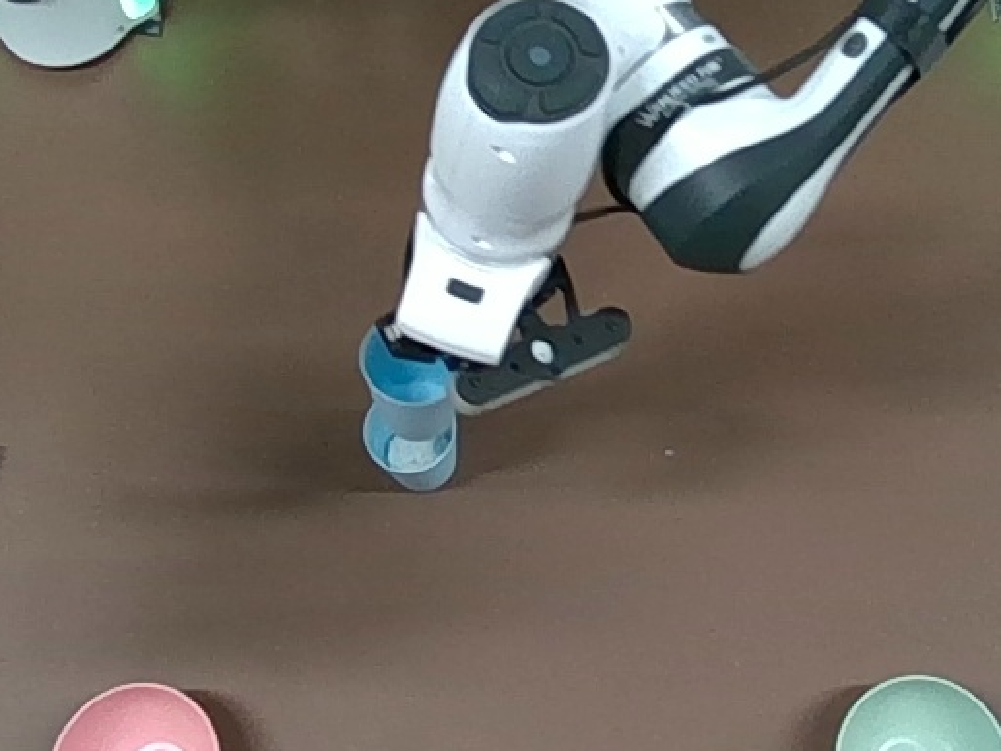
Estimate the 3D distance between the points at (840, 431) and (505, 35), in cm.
61.3
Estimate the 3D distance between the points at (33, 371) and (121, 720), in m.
0.346
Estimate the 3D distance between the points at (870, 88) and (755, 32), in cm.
66.4
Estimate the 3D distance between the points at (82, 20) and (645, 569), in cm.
76.0
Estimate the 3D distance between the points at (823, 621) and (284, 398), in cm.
51.4
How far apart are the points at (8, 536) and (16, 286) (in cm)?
24.5
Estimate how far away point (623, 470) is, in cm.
111.8
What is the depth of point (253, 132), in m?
1.250
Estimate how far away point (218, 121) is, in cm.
125.5
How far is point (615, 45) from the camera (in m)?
0.624
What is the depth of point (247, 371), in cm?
116.5
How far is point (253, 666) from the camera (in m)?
1.068
